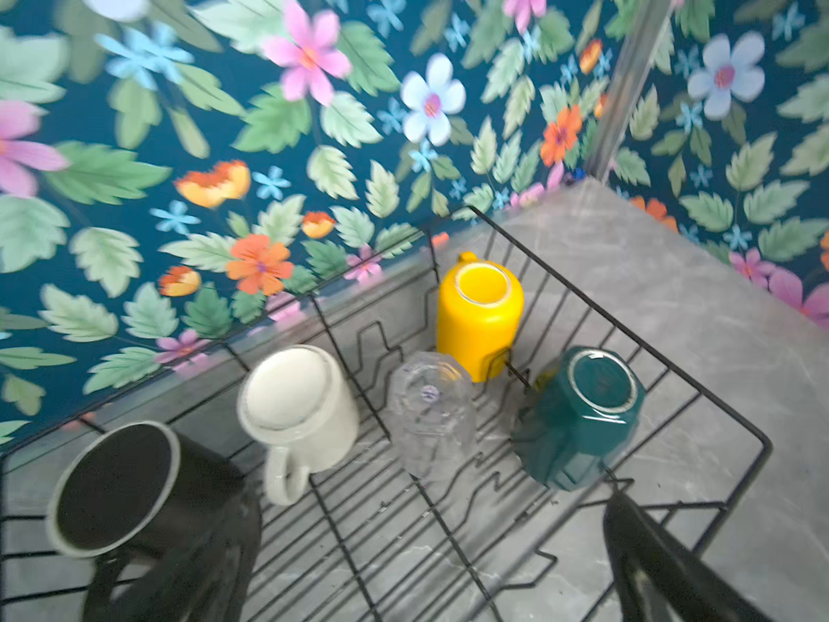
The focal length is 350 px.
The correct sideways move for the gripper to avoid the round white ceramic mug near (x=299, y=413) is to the right.
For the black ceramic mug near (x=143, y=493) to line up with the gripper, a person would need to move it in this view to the right.
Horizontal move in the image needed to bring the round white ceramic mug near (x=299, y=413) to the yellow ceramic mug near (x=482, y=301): right.
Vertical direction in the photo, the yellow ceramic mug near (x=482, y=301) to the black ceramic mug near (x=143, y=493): down.
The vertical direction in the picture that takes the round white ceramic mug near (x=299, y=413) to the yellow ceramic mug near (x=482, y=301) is up.
